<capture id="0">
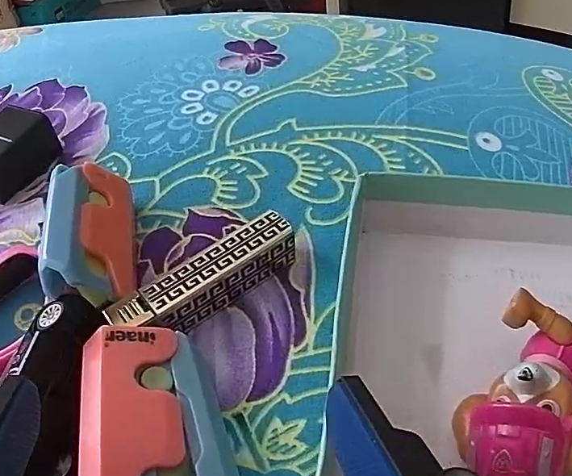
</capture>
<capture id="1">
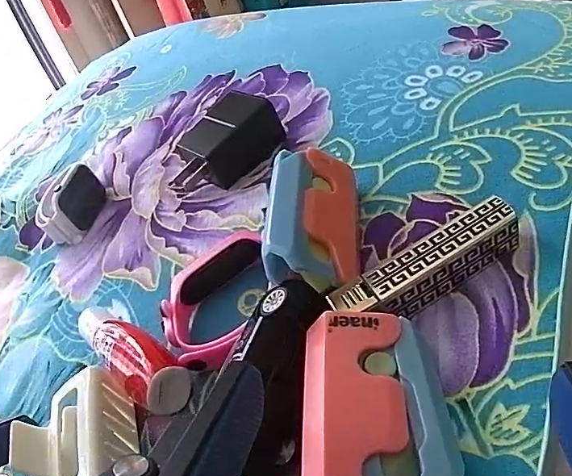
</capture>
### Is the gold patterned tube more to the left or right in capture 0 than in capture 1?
left

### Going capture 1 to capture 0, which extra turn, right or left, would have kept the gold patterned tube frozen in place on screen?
left

